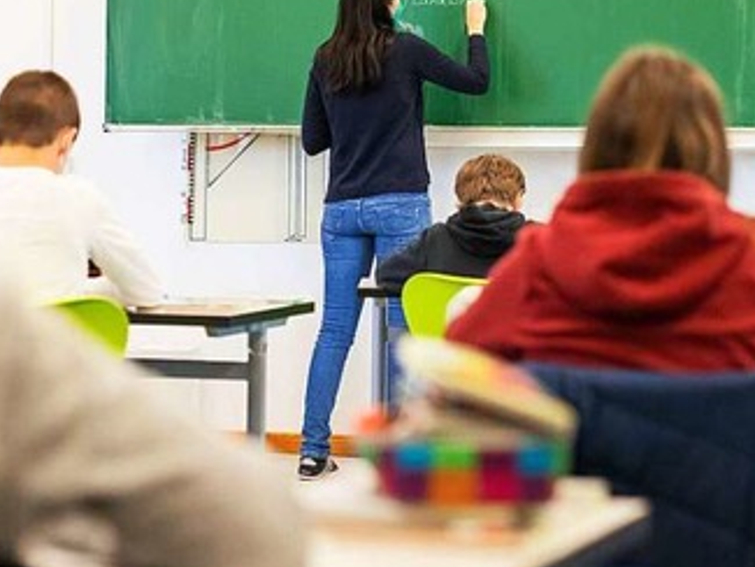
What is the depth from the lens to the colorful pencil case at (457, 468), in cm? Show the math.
Edges: (372, 465), (564, 468)
Actual span across the line of sight ≈ 15.3 cm
Span in pixels = √((564 − 372)² + (468 − 465)²) = 192 px
Focal length ≈ 1900 px
Distance = focal length × actual span / span in pixels = 1900 × 15.3 / 192 = 151.4 cm
